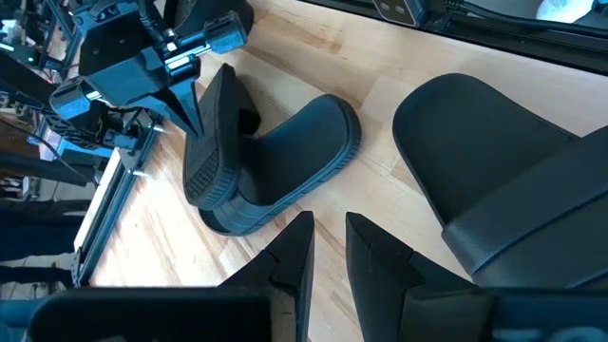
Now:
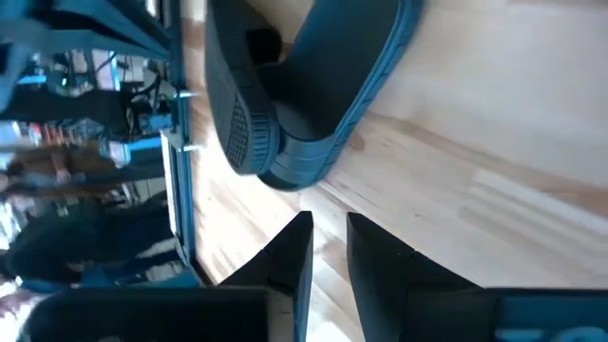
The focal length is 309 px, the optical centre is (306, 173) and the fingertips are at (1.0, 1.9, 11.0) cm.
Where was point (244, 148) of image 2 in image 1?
[206, 184]
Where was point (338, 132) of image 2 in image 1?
[275, 206]
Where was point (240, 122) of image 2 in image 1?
[212, 165]
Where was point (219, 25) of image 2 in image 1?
[222, 96]
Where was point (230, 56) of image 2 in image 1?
[222, 120]
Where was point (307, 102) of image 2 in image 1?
[261, 175]
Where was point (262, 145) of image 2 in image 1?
[221, 188]
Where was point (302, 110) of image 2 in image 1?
[255, 180]
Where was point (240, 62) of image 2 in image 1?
[229, 127]
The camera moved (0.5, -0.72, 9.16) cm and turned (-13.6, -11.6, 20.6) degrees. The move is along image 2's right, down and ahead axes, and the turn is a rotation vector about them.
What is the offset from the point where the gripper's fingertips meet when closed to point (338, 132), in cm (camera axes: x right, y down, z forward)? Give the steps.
Match in image 1: (275, 206)
Lens distortion: small
With the camera's turn undone = (275, 206) rotated by (13.6, 11.6, -20.6) degrees = (337, 131)
Shift in x = 337 - 338 = -1 px, too small to triangulate
Estimated depth ≈ 25.3 cm
Right of the camera = (x - centre x) * depth / focal length = (338 - 306) * 25.3 / 309 = 2.6 cm
Down from the camera = (y - centre y) * depth / focal length = (132 - 173) * 25.3 / 309 = -3.4 cm
Offset = (right, down, depth) - fingertips = (2.6, -3.4, 25.3) - (1.0, 1.9, 11.0) = (1.6, -5.3, 14.3) cm
Between the fingers? no
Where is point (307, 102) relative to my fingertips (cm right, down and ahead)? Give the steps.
Match in image 1: (261, 175)
Lens distortion: small
With the camera's turn undone = (261, 175) rotated by (13.6, 11.6, -20.6) degrees = (313, 107)
Shift in x = 313 - 307 = 6 px, too small to triangulate
Estimated depth ≈ 27.1 cm
Right of the camera = (x - centre x) * depth / focal length = (307 - 306) * 27.1 / 309 = 0.1 cm
Down from the camera = (y - centre y) * depth / focal length = (102 - 173) * 27.1 / 309 = -6.2 cm
Offset = (right, down, depth) - fingertips = (0.1, -6.2, 27.1) - (1.0, 1.9, 11.0) = (-0.9, -8.1, 16.1) cm
Between the fingers? no
